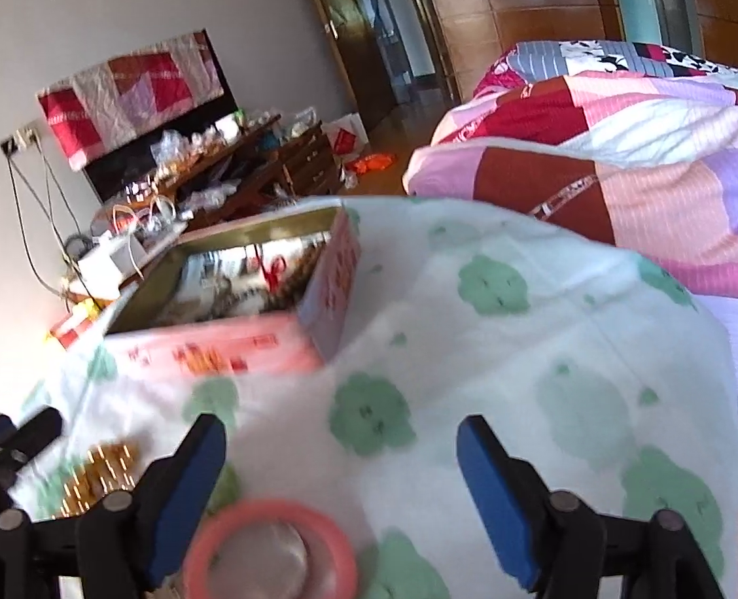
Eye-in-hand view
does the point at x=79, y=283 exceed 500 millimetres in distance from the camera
yes
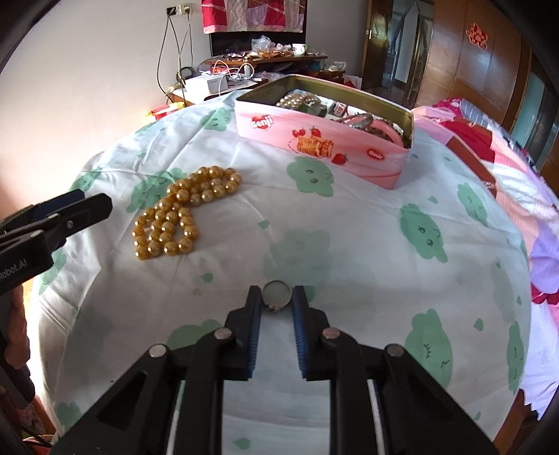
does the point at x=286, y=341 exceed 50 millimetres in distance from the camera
yes
